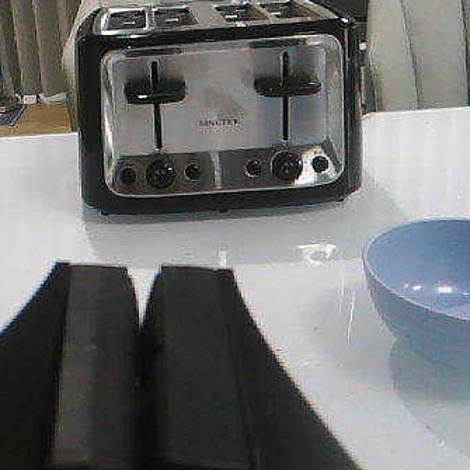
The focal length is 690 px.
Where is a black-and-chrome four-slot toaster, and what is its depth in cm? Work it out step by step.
Pixel: (219, 104)
Endpoints: (77, 110), (358, 98)
Span in pixels = sqrt((358 - 77)^2 + (110 - 98)^2) = 281 px
True span: about 25.2 cm
Distance = focal length * true span / span in pixels = 690 * 25.2 / 281 = 61.9 cm
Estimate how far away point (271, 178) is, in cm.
62.3
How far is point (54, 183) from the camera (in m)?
0.759
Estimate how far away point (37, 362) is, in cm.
8.8
